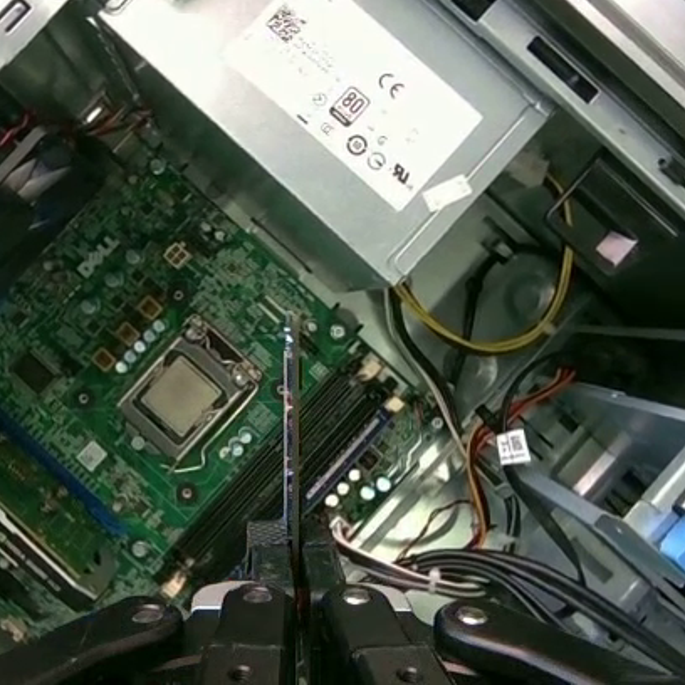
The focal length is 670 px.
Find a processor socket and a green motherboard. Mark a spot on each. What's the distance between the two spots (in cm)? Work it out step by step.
Processor socket: pixel (200, 381), depth ≈ 35.3 cm
Green motherboard: pixel (93, 432), depth ≈ 35.5 cm
Offset across the image ≈ 6.4 cm
Depth offset = 35.5 − 35.3 = 0.2 cm
Total distance = √(offset across the image² + depth offset²) = √(6.4² + 0.2²) = 6.4 cm
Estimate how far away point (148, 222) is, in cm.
35.9
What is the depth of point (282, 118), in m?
0.219
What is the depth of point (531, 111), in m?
0.219
